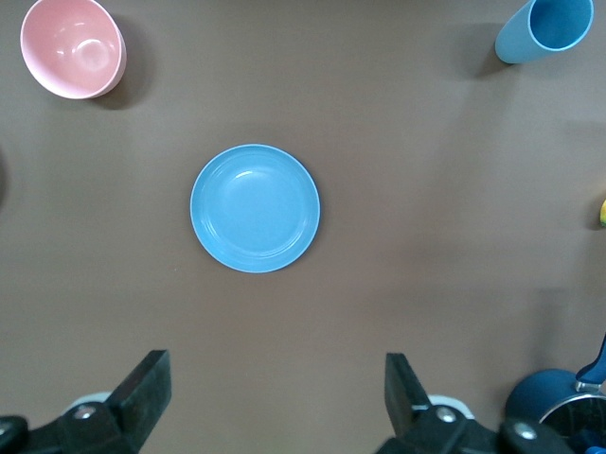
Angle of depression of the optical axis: 81°
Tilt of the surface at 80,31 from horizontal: 23°
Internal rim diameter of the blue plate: 18.6 cm
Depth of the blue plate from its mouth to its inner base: 1.4 cm
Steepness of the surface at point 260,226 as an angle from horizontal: 2°
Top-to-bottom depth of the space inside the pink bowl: 4.3 cm
